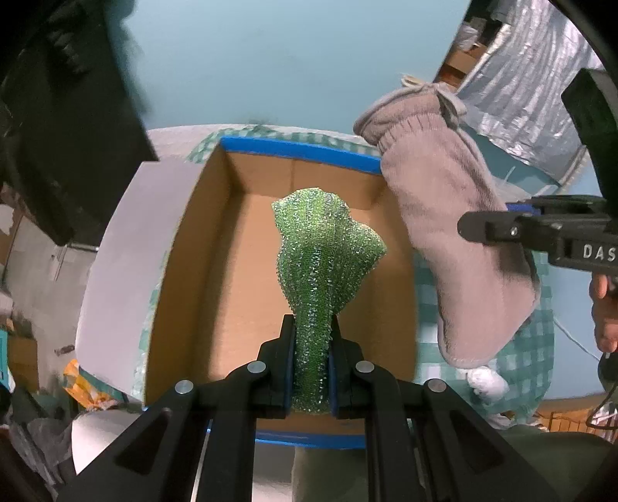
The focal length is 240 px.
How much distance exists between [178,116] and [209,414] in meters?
1.036

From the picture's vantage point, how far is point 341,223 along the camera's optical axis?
12.1 centimetres

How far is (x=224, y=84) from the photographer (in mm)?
618

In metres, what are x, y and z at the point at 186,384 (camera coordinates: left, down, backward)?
(0.041, 0.042, -0.065)

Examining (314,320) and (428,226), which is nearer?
(314,320)

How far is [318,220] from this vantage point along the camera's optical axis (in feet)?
0.381

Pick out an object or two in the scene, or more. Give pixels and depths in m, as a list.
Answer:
- cardboard box [232,270]: 0.302 m

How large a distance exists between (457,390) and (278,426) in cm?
27.8

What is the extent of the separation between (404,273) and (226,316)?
0.701 feet

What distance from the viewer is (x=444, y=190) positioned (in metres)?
0.125

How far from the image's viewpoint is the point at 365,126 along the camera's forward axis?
0.474 feet

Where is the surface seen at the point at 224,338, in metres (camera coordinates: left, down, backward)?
(0.102, 0.096, -0.268)

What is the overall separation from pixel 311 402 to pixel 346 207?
9.8cm

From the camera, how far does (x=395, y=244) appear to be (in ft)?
0.827

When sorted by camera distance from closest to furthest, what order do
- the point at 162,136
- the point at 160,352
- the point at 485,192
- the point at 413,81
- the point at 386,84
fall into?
the point at 485,192
the point at 160,352
the point at 413,81
the point at 386,84
the point at 162,136

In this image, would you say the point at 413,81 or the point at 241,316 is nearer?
the point at 241,316

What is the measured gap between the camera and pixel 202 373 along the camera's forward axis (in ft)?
0.810

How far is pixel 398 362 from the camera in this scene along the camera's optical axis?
20.0 centimetres
